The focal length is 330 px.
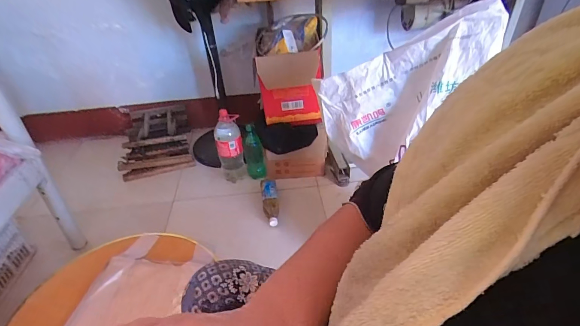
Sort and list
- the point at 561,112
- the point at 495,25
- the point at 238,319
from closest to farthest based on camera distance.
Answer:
the point at 561,112 < the point at 238,319 < the point at 495,25

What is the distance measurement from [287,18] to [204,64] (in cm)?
48.6

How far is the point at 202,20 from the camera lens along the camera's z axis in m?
1.227

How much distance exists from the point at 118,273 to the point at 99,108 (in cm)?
122.5

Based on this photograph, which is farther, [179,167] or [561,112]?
[179,167]

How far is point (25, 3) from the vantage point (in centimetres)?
137.0

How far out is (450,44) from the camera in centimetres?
70.1

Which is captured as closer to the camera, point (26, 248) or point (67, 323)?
point (67, 323)

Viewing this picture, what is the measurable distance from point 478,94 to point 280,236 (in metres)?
1.030

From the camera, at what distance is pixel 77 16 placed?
1.410 m

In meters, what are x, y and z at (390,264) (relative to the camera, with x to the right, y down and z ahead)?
(0.076, 0.077, 0.249)

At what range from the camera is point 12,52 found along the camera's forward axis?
60.16 inches

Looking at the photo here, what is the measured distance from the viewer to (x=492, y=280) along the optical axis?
6.95 inches

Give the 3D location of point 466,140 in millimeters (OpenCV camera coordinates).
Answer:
(125, -16, 233)

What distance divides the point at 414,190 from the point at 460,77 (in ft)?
1.815

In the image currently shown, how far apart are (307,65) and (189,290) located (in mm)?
995

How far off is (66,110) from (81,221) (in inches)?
35.35

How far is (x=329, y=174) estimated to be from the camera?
1.415m

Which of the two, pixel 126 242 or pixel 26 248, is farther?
pixel 26 248

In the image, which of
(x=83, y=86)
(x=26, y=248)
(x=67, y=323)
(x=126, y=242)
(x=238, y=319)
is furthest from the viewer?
(x=83, y=86)

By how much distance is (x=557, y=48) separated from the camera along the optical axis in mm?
206

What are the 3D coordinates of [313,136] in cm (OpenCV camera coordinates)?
(9.3, -10.6, 130.9)

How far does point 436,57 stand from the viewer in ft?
2.415
